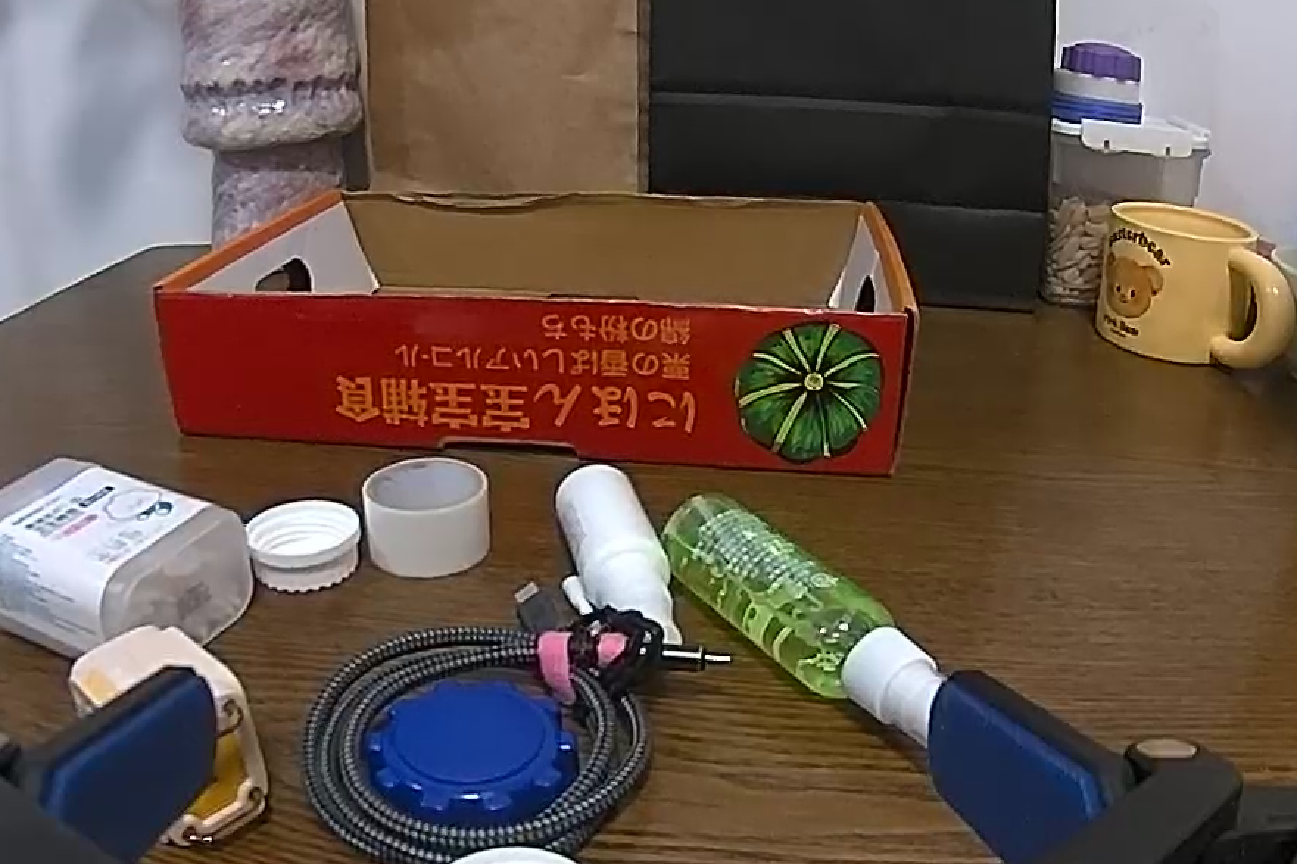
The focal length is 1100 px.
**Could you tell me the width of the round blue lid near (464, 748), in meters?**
~0.053 meters

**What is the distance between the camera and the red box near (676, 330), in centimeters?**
~43.1 centimeters

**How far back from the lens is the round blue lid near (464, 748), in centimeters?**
~26.5 centimeters

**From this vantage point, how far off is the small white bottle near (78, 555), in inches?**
~12.0 inches

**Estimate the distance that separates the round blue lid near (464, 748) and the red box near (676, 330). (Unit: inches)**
~8.4 inches

